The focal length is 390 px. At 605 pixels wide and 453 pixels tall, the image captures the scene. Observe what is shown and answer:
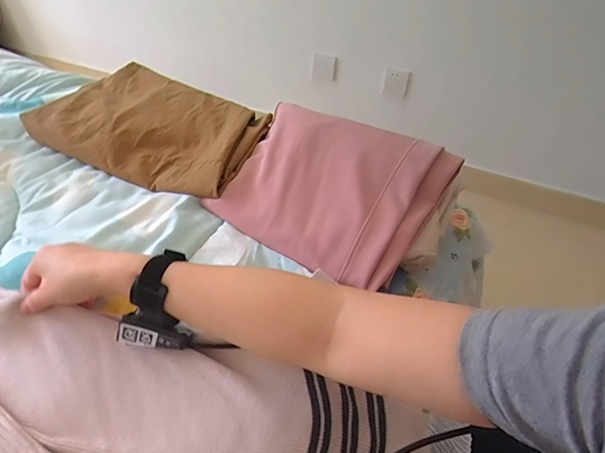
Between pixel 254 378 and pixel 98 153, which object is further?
pixel 98 153

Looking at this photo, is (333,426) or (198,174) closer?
(333,426)

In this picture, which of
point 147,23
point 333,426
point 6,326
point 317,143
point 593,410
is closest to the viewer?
point 593,410

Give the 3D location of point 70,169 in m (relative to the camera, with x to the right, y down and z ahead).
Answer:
(-0.373, -0.091, 0.620)

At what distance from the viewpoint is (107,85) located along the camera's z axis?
738 millimetres

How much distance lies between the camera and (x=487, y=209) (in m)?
1.396

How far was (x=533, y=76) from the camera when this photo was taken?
1.909ft

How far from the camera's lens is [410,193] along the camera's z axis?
0.520 metres

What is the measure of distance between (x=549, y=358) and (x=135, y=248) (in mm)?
471

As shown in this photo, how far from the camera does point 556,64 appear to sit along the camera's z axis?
1.673 ft

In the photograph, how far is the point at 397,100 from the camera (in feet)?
4.735

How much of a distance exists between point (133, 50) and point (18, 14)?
535 millimetres

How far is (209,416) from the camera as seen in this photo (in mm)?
365

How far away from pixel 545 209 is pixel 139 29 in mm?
1898

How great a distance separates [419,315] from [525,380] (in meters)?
0.085

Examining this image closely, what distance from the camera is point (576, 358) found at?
8.31 inches

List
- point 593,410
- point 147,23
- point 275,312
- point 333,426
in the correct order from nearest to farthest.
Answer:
point 593,410 → point 275,312 → point 333,426 → point 147,23

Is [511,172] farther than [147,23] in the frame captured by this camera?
No

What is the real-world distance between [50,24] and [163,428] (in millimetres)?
2213

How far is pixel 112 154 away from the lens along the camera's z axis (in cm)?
62.5

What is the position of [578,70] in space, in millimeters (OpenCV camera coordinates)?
(366, -207, 512)

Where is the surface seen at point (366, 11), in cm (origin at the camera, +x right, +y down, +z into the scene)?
(17.6, -58.9, 106.1)

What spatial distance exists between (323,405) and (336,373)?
7.0 cm
